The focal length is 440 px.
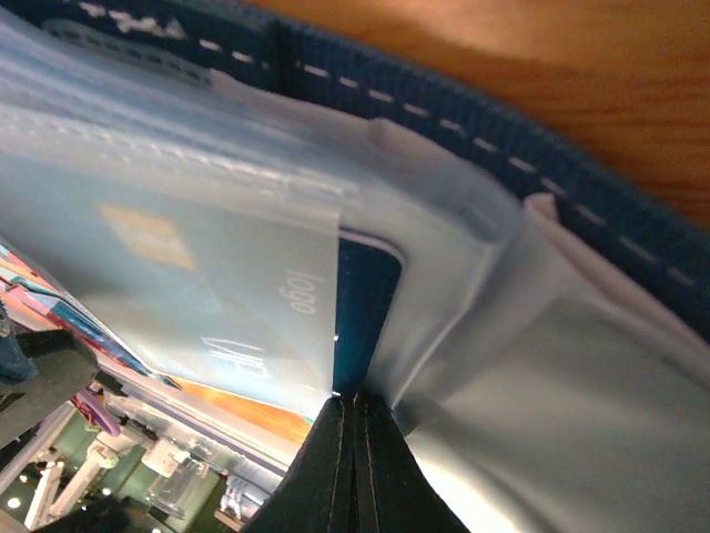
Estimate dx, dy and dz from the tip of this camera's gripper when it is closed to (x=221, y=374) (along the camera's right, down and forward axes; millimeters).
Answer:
(-32, -7, 11)

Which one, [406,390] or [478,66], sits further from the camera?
[406,390]

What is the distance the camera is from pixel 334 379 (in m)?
0.085

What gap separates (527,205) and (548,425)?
0.041 metres

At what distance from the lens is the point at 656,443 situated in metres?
0.056

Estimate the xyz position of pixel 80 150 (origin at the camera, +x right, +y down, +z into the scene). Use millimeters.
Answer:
(-27, -11, 42)

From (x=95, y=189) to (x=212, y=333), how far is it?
1.53 inches

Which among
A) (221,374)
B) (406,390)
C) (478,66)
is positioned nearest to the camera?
(478,66)

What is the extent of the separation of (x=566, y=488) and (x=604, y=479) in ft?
0.035

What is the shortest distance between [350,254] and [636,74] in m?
0.028

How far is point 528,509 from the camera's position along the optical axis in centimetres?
9.3

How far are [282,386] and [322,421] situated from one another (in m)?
0.025

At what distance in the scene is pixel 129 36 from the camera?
0.039 meters

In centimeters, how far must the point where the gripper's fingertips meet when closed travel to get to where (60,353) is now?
6.8

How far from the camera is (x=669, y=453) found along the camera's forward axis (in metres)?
0.056

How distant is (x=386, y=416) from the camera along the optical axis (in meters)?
0.078

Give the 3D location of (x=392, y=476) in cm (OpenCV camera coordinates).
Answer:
(0.6, 3.0, 6.1)

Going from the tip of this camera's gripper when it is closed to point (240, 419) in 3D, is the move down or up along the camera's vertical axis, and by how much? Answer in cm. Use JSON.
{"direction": "down", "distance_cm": 5.1}

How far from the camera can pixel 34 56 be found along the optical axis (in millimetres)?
40

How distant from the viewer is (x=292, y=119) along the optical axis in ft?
0.127

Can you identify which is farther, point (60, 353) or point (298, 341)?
point (60, 353)

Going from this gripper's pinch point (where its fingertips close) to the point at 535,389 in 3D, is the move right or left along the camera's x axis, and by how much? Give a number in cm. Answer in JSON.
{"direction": "right", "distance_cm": 2.4}

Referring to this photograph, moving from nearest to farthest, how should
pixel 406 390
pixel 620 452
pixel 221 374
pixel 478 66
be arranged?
pixel 478 66
pixel 620 452
pixel 406 390
pixel 221 374

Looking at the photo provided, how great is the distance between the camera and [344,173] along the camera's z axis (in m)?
0.038

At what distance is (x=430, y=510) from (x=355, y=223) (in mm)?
37

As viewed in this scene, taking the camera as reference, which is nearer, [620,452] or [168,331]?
[620,452]

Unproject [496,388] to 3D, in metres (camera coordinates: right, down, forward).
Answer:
(0.021, 0.018, 0.062)
